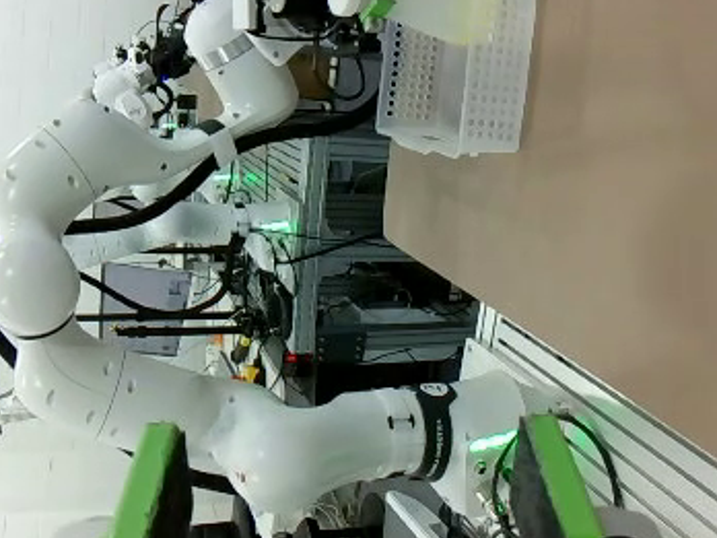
What depth does the camera see the spot at (351,318) at?
Answer:
231 cm
What depth does the camera see the spot at (254,285) at?
Answer:
229 cm
What depth does the camera see the spot at (25,64) at?
Answer:
357 cm
